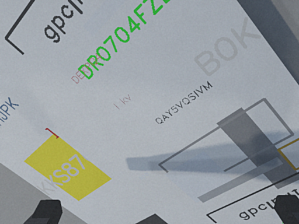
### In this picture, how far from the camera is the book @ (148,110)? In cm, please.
Around 12.0 cm.

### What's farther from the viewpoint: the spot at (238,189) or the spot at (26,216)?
I'd go with the spot at (26,216).

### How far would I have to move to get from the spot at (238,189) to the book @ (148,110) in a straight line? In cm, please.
Just about 6.9 cm.

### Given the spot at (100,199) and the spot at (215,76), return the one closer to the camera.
It looks like the spot at (215,76) is nearer.

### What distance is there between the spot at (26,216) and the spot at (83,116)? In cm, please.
About 12.2 cm.

